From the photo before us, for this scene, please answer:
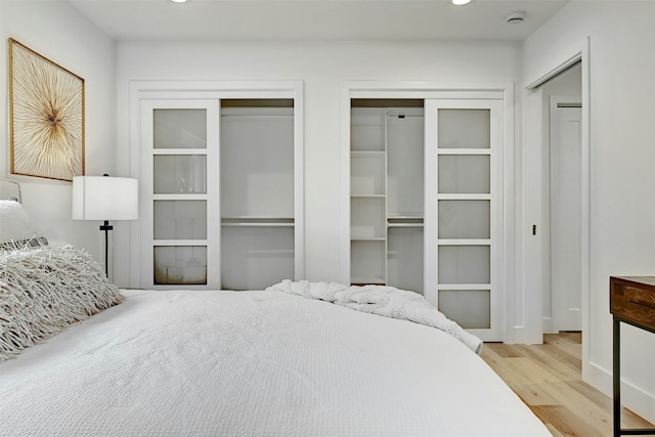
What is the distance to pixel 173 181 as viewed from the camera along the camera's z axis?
3812 mm

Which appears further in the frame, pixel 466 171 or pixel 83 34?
pixel 466 171

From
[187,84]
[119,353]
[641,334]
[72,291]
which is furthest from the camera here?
[187,84]

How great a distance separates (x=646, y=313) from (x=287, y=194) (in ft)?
11.3

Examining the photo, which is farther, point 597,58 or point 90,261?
point 597,58

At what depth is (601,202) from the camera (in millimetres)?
2703

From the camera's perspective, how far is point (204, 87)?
3.71 meters

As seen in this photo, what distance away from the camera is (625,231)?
2.50 meters

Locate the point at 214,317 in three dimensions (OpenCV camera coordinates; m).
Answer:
(-0.40, 0.35, 1.52)

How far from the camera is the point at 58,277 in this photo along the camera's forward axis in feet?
4.82

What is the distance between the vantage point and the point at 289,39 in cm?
368

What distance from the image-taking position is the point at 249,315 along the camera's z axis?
1545 millimetres

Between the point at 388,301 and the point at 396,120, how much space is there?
3.19 m

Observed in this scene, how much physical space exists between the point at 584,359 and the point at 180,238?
3297 millimetres

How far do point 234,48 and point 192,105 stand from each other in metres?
0.62

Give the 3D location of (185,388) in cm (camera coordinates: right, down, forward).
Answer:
(-30, 36, 91)

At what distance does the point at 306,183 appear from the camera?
374 centimetres

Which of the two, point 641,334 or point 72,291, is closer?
point 72,291

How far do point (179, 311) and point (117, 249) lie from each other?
2507mm

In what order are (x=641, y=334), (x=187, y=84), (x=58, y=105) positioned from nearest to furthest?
1. (x=641, y=334)
2. (x=58, y=105)
3. (x=187, y=84)

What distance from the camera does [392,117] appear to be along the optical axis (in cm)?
465

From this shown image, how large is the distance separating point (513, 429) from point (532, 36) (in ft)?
11.8

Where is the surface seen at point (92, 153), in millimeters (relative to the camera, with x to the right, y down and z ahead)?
(-1846, -515, 3350)
